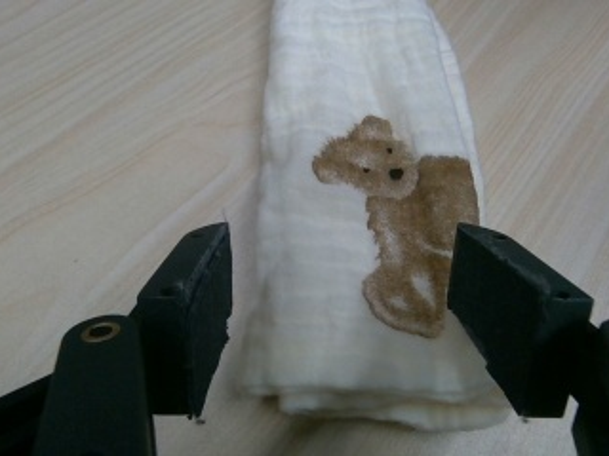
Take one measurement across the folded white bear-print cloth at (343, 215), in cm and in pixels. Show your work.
True size ≈ 7.1 cm
Edge pixels: (257, 215), (478, 215)
Apparent size = 478 − 257 = 221 px
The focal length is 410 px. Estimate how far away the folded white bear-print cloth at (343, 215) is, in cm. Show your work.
Distance = focal length × true size ÷ apparent size = 410 × 7.1 ÷ 221 = 13.2 cm
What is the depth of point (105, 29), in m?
0.19
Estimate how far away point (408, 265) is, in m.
0.12
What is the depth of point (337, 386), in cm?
11.6
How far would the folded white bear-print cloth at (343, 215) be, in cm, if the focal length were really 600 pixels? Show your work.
Distance = focal length × true size ÷ apparent size = 600 × 7.1 ÷ 221 = 19.3 cm
